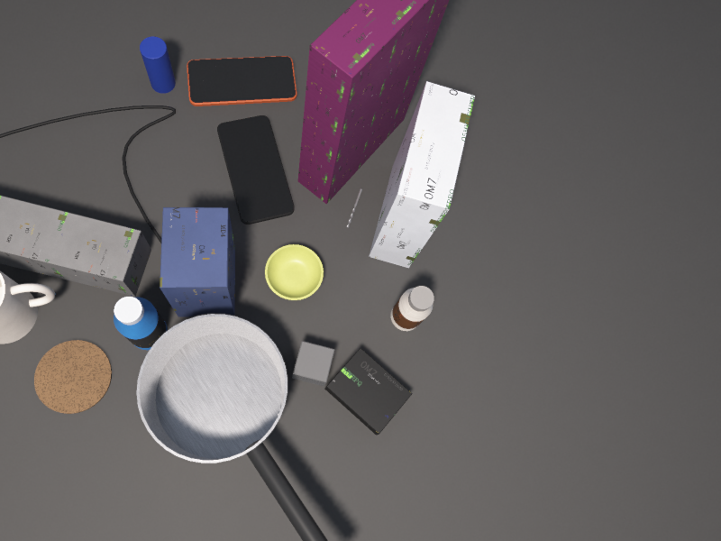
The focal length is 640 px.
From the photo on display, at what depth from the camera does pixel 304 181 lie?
0.911m

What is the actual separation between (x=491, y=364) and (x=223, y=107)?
21.14 inches

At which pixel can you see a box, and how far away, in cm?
[423,175], 70.8 cm

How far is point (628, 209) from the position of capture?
3.233ft

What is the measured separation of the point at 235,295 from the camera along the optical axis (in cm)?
86.7

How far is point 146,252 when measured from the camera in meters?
0.847

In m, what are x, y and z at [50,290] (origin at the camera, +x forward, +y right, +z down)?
(0.774, -0.374, 0.024)

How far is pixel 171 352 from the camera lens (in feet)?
2.670

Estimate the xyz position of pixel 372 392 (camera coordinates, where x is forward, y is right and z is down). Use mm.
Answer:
(826, 16, 157)

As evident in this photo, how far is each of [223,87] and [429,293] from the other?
441mm

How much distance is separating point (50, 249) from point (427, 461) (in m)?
0.542

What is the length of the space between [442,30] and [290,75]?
266 millimetres

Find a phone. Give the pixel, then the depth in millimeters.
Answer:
(255, 169), 915 millimeters

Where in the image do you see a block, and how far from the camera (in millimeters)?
(313,363), 810 millimeters

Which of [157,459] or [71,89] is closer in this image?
[157,459]

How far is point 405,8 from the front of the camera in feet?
2.142

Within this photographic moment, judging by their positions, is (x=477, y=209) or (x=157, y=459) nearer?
(x=157, y=459)

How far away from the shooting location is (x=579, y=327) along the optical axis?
3.013 feet

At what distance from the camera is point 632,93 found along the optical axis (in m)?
1.050

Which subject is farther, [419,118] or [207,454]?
[207,454]
